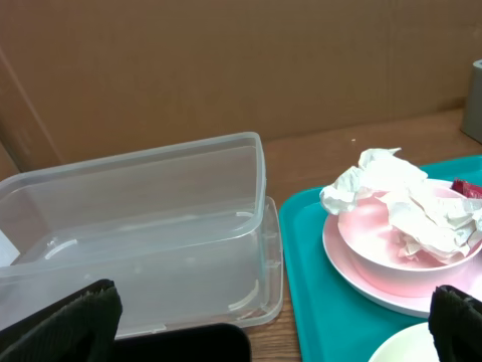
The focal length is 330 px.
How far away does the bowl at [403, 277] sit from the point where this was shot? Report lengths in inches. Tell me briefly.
Depth: 9.5 inches.
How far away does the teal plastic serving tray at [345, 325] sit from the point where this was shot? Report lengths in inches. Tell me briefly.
Depth: 10.3 inches.
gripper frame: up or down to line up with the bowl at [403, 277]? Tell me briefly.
You'd move down.
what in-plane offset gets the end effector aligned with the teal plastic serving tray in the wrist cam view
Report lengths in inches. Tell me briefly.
Shift it 2.2 inches to the right and 5.7 inches down.
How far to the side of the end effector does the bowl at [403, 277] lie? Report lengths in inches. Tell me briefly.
3.7 inches to the right.
